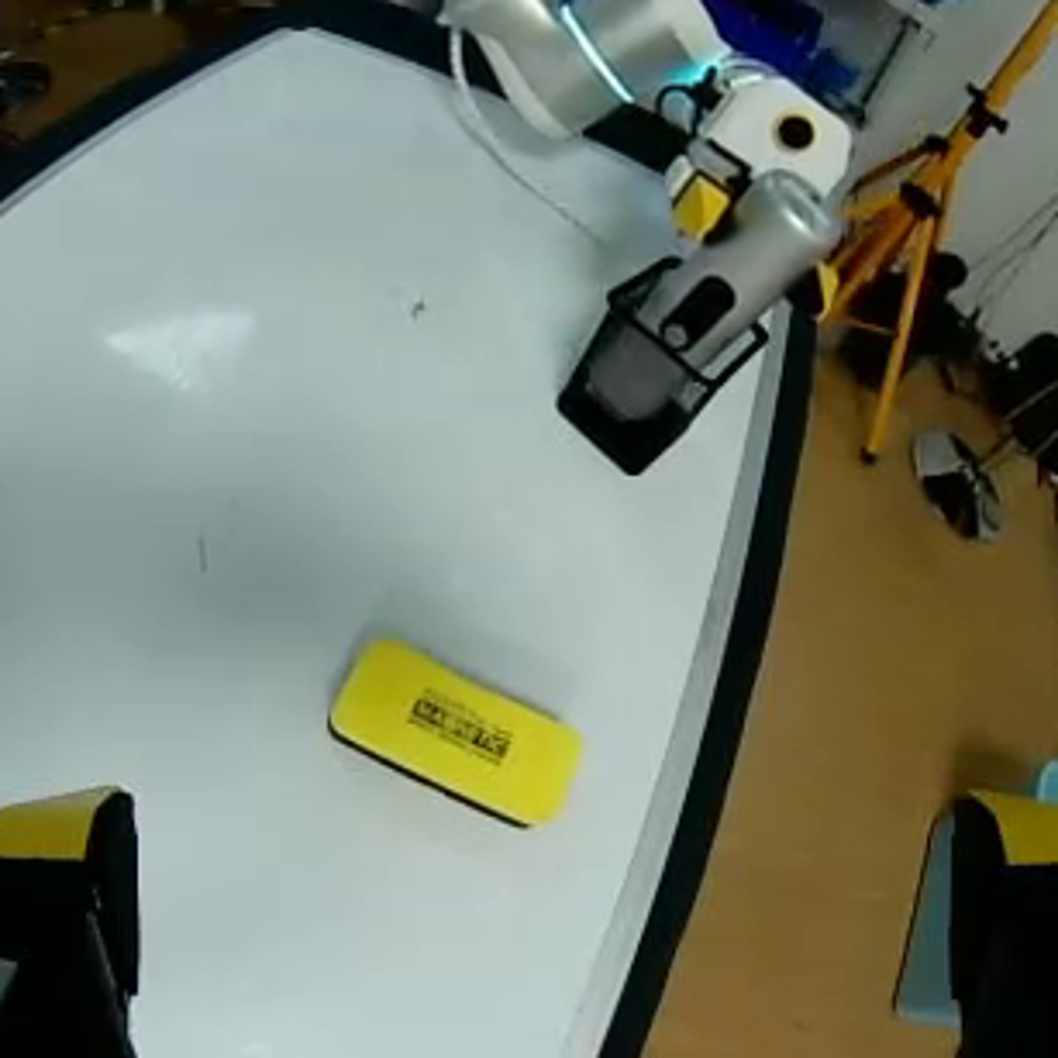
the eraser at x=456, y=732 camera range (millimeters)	306
